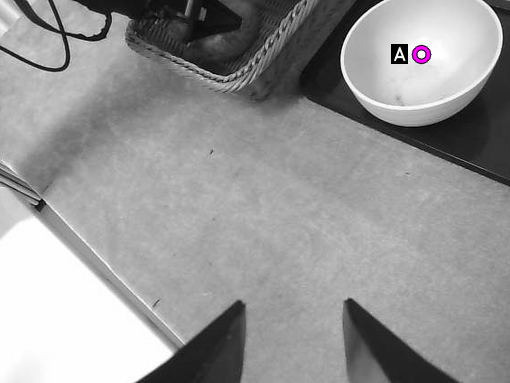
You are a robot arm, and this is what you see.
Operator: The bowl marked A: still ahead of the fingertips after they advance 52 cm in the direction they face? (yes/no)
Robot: No.
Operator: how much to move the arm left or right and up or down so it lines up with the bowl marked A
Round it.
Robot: Right: 12 cm / up: 7 cm.
